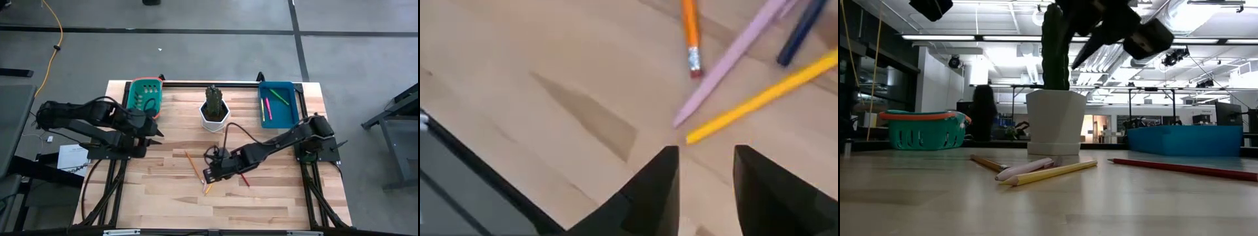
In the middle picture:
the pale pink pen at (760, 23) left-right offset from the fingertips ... 3.6 cm right
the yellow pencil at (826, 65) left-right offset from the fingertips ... 6.8 cm right
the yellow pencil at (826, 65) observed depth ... 18.8 cm
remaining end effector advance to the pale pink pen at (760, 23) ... 10.5 cm
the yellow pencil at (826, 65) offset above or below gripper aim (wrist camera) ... 0.6 cm up
